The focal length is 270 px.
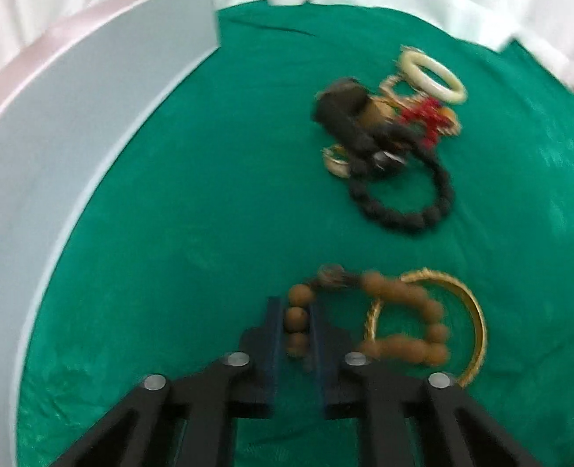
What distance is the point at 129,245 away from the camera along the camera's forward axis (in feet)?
0.464

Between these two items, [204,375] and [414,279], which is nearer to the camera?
[204,375]

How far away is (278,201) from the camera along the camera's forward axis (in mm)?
155

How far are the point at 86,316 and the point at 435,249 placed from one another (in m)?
0.205

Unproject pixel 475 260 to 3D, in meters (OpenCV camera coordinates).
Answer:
(0.113, 0.016, 0.134)

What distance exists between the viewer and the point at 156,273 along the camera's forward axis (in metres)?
0.134

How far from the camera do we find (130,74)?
154 millimetres

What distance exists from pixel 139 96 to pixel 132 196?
89 mm

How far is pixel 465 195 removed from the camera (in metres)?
0.158

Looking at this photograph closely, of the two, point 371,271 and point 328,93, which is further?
point 328,93

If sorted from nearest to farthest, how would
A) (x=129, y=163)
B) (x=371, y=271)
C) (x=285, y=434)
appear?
(x=285, y=434)
(x=371, y=271)
(x=129, y=163)

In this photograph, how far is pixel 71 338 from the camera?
4.42 inches

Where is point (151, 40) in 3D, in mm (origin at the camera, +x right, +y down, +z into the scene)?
(-109, -154, 156)

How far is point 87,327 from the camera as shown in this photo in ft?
0.382

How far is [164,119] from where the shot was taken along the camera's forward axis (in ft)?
0.643

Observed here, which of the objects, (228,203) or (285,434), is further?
(228,203)

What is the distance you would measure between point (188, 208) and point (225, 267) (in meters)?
0.046

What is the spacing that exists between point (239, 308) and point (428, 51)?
376mm

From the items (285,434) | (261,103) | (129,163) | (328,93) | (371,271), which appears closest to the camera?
(285,434)

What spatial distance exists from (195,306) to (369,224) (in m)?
0.103

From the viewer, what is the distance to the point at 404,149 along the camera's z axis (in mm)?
151

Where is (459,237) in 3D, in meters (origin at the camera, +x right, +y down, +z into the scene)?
(0.106, 0.002, 0.142)

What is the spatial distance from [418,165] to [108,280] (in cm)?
21.1
